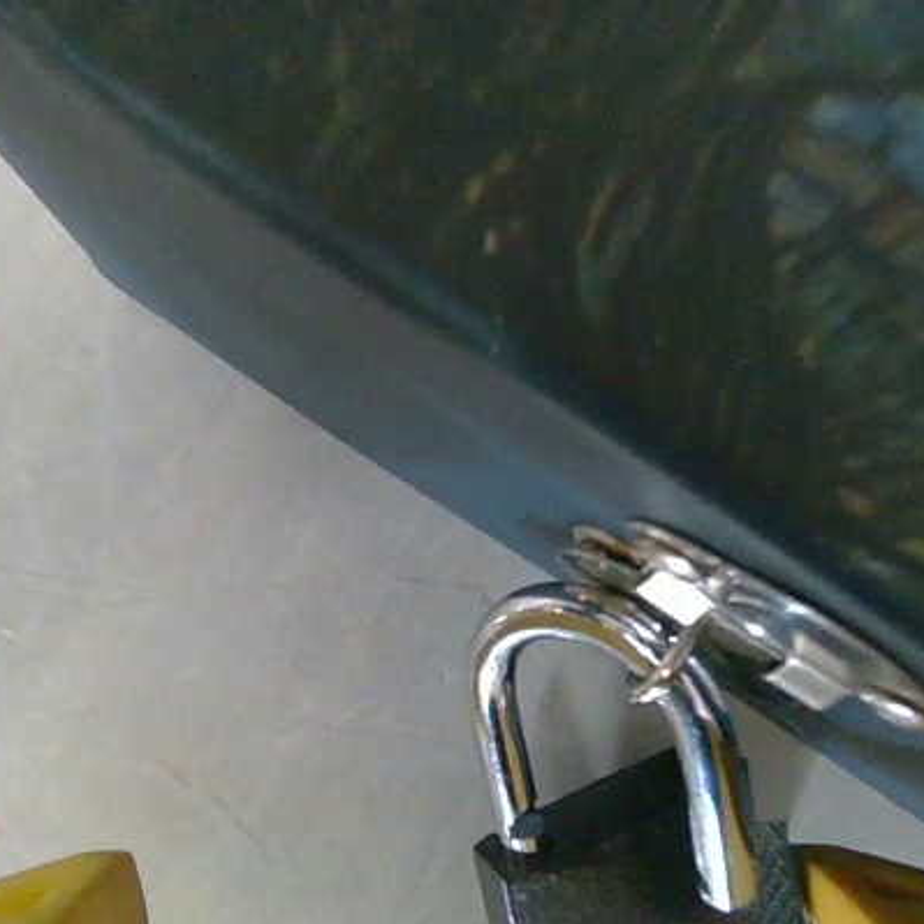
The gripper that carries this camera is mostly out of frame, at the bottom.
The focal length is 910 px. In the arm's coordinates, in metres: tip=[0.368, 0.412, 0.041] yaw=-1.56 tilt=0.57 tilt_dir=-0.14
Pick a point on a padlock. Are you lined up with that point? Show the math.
Padlock: pixel (619, 885)
Where the gripper would land: (438, 857)
Gap right in the picture ≈ 0.017 m
Gap up in the picture ≈ 0.001 m
Picture right, in the arm's axes = (cos(yaw), sin(yaw)) = (cos(-1.56), sin(-1.56)) = (0.011, -1.000)
Picture up, in the arm's axes = (-sin(yaw), cos(yaw)) = (1.000, 0.011)
Move = gap right · picture right + gap up · picture up = 0.017 · (0.011, -1.000) + 0.001 · (1.000, 0.011) = (0.001, -0.017) m
Goal = tip + move = (0.368, 0.412) + (0.001, -0.017) = (0.369, 0.395) m
Distance to move = √(0.001² + (-0.017)²) = 0.017 m
Lined up (within 0.02 m)? 0.017 < 0.02, so yes
